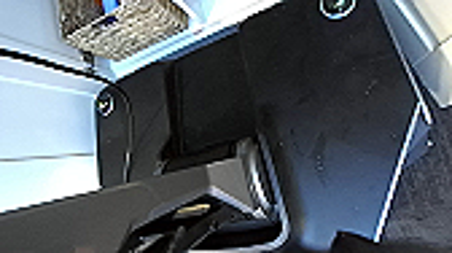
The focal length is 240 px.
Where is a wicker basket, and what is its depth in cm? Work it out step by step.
Pixel: (111, 36)
Endpoints: (63, 29), (184, 29)
Apparent size = 184 − 63 = 121 px
True size ≈ 34.7 cm
Distance from the camera = focal length × true size ÷ apparent size = 240 × 34.7 ÷ 121 = 68.8 cm
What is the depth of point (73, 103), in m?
0.663
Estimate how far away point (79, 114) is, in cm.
67.1
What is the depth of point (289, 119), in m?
0.398
